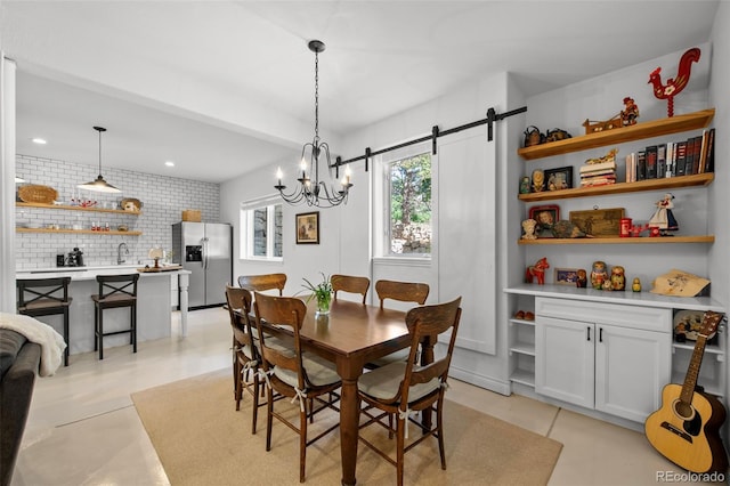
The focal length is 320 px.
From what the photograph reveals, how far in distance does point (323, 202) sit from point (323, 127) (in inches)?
39.2

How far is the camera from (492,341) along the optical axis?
9.16 ft

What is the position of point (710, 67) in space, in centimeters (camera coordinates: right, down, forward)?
(242, -123, 225)

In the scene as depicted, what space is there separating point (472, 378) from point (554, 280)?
1.18m

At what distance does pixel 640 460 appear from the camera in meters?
1.89

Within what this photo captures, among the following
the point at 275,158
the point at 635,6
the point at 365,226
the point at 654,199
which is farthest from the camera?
the point at 275,158

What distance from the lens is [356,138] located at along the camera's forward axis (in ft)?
13.3

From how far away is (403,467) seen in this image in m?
1.70

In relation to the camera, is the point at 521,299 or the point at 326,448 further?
the point at 521,299

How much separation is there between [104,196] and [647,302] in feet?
25.1

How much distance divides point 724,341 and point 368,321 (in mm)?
2091

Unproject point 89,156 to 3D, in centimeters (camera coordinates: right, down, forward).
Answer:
(-443, -138, 515)

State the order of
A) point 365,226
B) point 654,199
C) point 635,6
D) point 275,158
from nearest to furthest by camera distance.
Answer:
point 635,6 < point 654,199 < point 365,226 < point 275,158

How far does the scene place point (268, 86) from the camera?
118 inches

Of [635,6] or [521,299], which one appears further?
[521,299]

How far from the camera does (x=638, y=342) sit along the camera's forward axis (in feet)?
7.02

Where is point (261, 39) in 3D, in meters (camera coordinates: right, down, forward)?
(-0.75, -1.47, 2.31)

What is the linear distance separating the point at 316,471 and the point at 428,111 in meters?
3.17

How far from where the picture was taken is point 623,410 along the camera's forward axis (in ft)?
7.14

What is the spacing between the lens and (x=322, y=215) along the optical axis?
4.42m

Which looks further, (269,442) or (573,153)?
(573,153)

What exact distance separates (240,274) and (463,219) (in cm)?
500

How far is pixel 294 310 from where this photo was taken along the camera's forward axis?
1.68 m
